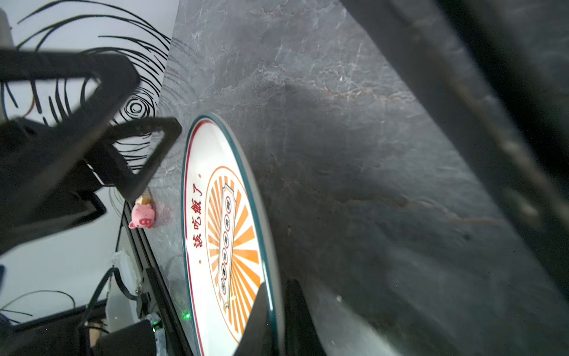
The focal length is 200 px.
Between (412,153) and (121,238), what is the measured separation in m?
0.57

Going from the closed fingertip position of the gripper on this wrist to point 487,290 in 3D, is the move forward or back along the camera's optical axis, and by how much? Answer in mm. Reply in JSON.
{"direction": "back", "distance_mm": 17}

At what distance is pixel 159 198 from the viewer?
0.32 m

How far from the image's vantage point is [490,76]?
3.19 inches

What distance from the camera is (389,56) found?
0.11 meters

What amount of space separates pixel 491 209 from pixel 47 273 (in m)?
0.72

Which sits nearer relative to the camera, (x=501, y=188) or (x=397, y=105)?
(x=501, y=188)

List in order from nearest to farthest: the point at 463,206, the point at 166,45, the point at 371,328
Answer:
1. the point at 463,206
2. the point at 371,328
3. the point at 166,45

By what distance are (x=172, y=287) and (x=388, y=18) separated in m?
0.34

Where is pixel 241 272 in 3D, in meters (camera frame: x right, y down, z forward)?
(-0.027, 0.065, 0.147)

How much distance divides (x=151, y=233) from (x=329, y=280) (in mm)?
329

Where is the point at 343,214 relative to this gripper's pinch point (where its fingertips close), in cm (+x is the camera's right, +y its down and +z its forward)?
(4.0, -2.9, 2.4)

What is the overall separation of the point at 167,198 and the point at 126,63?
244 millimetres

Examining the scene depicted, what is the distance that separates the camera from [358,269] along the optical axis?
0.364 feet

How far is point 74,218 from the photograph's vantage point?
0.12 metres

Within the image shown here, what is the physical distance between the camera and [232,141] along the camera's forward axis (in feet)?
0.28

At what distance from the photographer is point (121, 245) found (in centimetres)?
45.6

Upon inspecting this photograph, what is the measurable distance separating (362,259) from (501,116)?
0.273 feet

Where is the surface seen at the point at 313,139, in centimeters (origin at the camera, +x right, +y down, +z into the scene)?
(2.4, -2.4, 13.6)

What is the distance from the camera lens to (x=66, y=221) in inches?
4.66

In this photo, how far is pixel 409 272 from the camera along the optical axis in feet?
0.31

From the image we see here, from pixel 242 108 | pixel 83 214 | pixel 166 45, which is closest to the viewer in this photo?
pixel 83 214

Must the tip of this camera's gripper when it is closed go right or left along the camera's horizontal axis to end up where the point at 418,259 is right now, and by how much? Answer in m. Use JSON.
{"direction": "right", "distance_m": 0.067}

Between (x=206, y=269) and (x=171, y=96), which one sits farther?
(x=171, y=96)

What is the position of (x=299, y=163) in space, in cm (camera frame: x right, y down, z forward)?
(1.5, -0.9, 14.3)

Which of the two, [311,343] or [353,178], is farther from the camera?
[353,178]

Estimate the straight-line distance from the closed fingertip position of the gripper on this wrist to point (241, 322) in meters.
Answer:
0.07
